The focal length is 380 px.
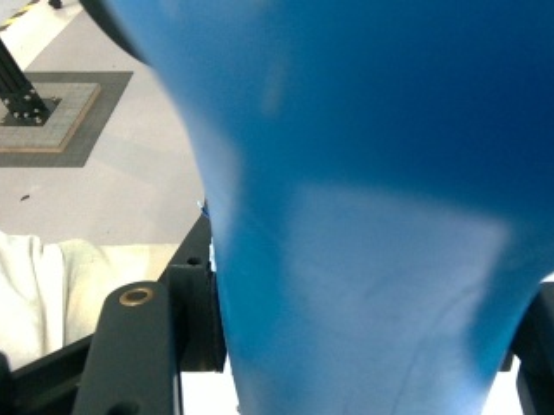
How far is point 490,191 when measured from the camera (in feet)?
0.149

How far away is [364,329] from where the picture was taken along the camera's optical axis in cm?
6.2

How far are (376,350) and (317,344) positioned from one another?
0.034 feet

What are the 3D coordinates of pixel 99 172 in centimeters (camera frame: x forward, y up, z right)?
(145.6, 13.5, -67.1)

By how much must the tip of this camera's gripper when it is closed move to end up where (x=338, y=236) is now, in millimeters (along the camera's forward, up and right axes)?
(-59, 2, -6)

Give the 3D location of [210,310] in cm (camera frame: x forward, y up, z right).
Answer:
(8.0, -2.2, -1.4)

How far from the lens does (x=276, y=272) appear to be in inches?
2.38

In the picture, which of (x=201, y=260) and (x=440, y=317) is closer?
(x=440, y=317)

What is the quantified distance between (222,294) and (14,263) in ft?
1.391

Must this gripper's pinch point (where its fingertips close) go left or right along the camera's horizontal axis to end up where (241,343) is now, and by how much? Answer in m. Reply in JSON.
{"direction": "left", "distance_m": 0.021}

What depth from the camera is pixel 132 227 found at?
1.262m

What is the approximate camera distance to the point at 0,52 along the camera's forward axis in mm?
1488

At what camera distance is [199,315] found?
0.266 feet

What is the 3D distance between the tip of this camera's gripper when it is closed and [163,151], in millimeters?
1497

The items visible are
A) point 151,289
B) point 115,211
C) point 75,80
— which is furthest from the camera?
point 75,80

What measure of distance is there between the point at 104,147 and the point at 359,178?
167.3cm

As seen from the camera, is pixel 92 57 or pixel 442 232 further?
pixel 92 57

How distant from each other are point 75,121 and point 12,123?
0.886 feet

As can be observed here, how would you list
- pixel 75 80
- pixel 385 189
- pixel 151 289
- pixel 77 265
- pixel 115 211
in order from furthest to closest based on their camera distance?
pixel 75 80 > pixel 115 211 > pixel 77 265 > pixel 151 289 > pixel 385 189

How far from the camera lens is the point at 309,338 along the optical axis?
0.066 meters

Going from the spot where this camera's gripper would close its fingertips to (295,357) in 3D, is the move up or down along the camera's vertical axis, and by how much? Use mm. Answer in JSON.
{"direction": "down", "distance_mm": 22}

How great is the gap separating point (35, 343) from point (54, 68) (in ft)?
6.768

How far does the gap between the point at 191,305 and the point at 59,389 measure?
0.026m

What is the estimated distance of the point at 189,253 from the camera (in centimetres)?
8.9

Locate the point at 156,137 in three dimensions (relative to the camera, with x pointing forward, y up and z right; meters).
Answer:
(1.576, 0.289, -0.494)

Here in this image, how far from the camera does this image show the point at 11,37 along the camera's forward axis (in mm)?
2224

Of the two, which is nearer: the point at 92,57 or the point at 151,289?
the point at 151,289
